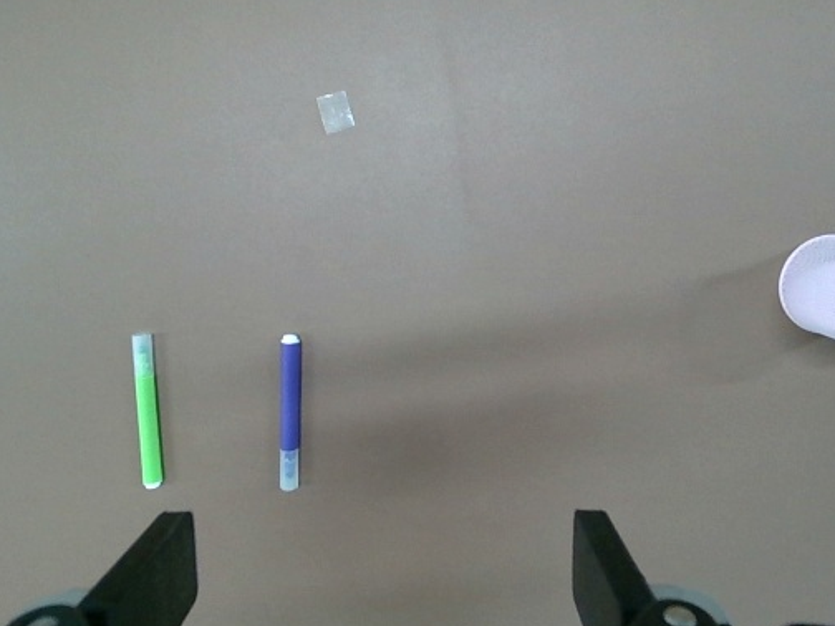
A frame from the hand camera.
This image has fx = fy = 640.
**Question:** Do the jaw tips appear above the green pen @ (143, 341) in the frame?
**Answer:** no

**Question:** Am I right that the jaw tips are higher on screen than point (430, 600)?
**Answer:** yes

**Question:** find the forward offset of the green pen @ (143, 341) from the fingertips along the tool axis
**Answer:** 36.4 centimeters

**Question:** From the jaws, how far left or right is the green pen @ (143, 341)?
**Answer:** 22.4 centimeters to the left

